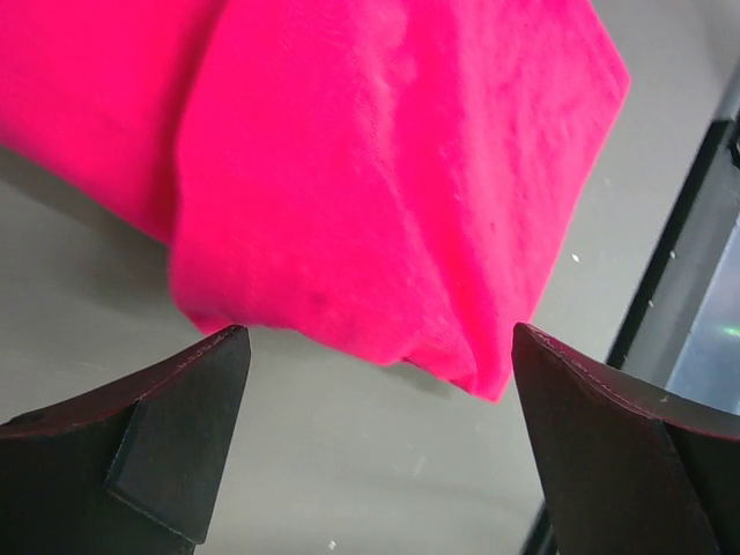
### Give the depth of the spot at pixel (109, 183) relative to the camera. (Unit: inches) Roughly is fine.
5in

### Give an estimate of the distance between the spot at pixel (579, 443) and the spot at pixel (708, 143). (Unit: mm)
466mm

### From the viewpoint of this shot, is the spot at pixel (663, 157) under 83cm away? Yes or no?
yes

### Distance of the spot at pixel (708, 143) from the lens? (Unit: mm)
433mm

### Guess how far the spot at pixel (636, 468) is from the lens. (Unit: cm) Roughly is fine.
8cm

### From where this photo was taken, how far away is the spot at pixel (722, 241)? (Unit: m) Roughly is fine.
0.51m

